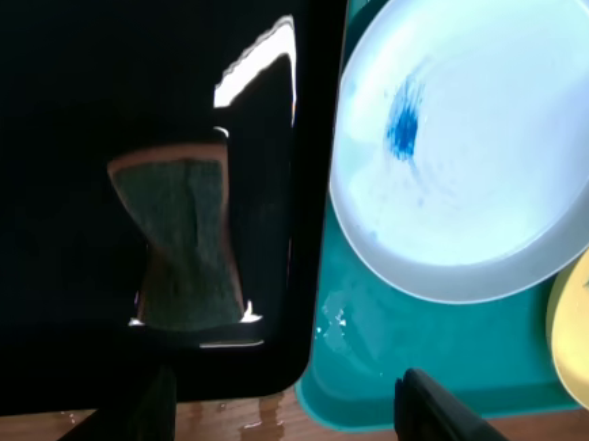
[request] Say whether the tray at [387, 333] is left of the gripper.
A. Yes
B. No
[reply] B. No
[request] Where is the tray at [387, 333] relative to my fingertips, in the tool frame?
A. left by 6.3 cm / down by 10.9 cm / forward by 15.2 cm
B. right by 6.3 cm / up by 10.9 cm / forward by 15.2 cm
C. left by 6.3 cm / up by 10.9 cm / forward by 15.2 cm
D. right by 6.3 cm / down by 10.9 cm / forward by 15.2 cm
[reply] D. right by 6.3 cm / down by 10.9 cm / forward by 15.2 cm
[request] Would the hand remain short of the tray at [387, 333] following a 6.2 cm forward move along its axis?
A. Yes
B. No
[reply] A. Yes
